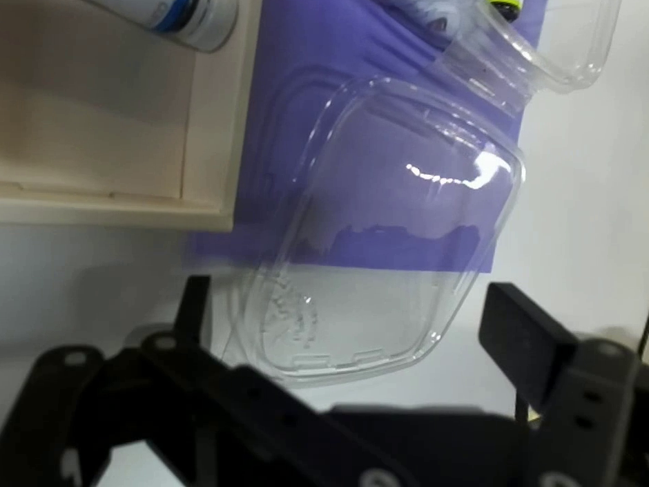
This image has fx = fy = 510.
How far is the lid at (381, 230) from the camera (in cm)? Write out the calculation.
Physical size ~ 17.3 cm
Endpoints: (308, 382), (446, 99)
Size in pixels = sqrt((446 - 308)**2 + (382 - 99)**2) = 315 px
Distance = focal length * physical size / size in pixels = 510 * 17.3 / 315 = 28.0 cm
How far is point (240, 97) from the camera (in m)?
0.163
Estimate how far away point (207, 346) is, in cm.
14.4
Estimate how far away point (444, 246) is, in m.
0.314
